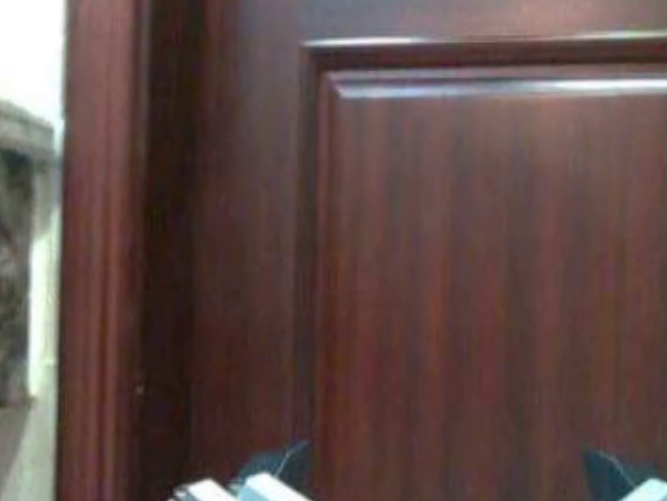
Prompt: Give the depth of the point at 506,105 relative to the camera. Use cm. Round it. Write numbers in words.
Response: fifty-nine centimetres

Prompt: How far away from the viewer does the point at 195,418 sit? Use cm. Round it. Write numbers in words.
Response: sixty-six centimetres

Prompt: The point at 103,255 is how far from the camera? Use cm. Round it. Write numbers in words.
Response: fifty-seven centimetres

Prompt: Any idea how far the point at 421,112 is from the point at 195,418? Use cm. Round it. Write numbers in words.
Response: thirty-six centimetres

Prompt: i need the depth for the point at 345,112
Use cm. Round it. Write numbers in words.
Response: sixty-four centimetres

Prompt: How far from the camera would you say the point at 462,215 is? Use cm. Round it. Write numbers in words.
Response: sixty centimetres

